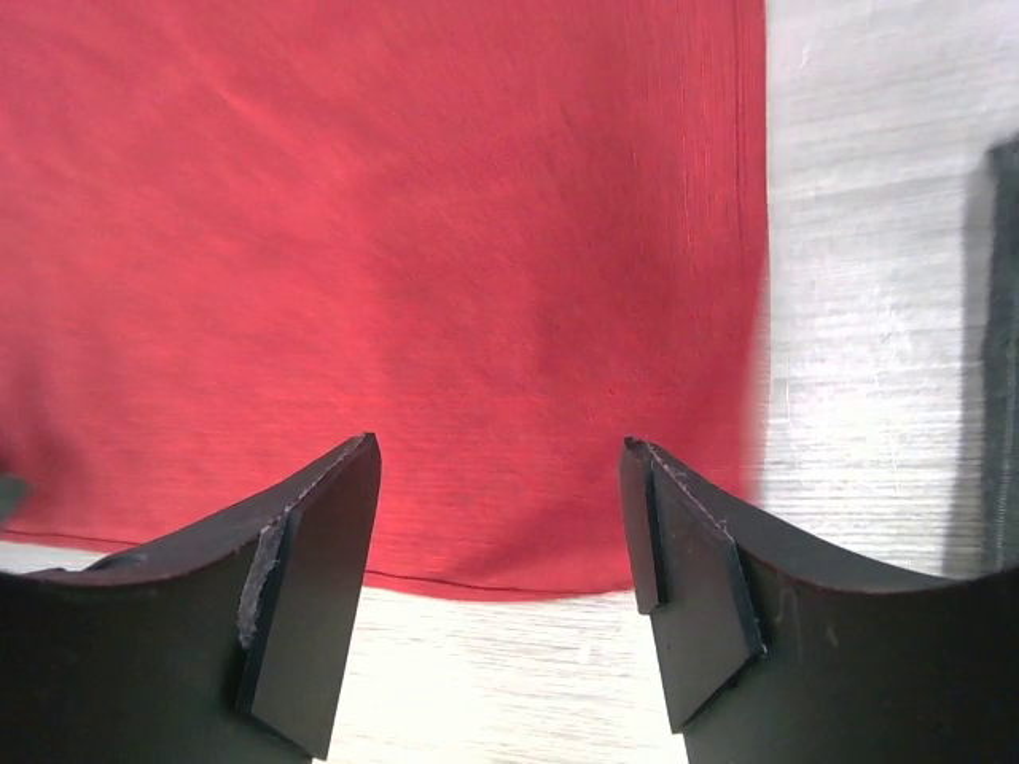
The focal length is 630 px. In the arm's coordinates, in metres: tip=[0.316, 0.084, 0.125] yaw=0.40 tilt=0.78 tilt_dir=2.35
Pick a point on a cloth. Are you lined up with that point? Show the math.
Cloth: at (457, 229)
Going straight down, the gripper lands at: (597, 384)
Gap right in the image ≈ -0.060 m
Gap up in the image ≈ 0.062 m
Image right, in the arm's axes = (cos(yaw), sin(yaw)) = (cos(0.40), sin(0.40)) = (0.921, 0.389)
Image up, in the arm's axes = (-sin(yaw), cos(yaw)) = (-0.389, 0.921)
Move = gap right · image right + gap up · image up = -0.060 · (0.921, 0.389) + 0.062 · (-0.389, 0.921) = (-0.079, 0.034) m
New position = tip + move = (0.316, 0.084) + (-0.079, 0.034) = (0.237, 0.118) m
Length of the move = √((-0.079)² + 0.034²) = 0.086 m
Lined up (within 0.02 m)? 0.086 ≥ 0.02, so no
